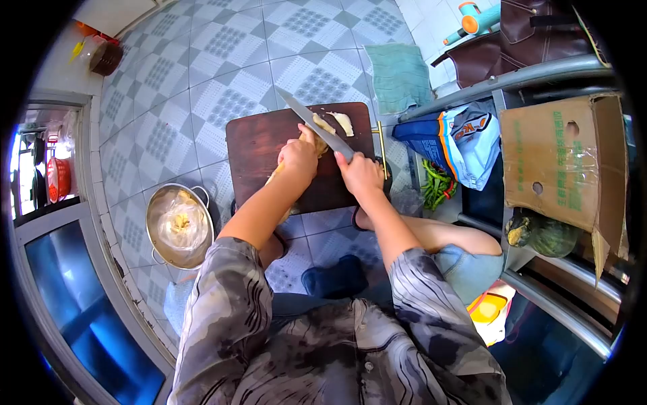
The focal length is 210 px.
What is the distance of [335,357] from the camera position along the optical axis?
0.21 metres

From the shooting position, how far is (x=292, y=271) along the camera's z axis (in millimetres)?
704

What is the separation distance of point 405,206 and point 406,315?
44.3cm

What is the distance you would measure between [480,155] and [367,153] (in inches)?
10.91

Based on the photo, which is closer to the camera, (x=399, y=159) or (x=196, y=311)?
(x=196, y=311)

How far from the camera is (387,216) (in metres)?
0.37

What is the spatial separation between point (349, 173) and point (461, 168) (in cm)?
26.4

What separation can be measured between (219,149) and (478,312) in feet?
3.02

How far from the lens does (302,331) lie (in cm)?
25.9

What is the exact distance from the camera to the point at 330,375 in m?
0.18

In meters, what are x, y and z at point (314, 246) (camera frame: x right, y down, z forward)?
(-0.042, 0.128, 0.695)

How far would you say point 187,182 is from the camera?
0.60 metres

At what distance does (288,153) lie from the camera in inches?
15.64

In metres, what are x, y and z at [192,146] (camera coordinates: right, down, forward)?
(-0.460, -0.210, 0.578)

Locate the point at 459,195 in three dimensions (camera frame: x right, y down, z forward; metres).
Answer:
(0.481, -0.047, 0.646)

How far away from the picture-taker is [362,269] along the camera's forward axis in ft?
2.42

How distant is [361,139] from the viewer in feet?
1.56

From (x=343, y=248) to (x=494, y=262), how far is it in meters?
0.50

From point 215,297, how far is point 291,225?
493mm
